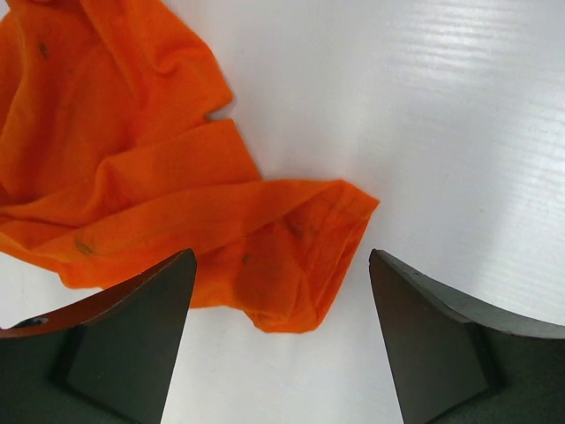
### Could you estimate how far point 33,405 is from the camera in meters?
0.060 m

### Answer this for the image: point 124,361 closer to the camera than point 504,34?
yes

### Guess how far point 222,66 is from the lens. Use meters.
0.222 m

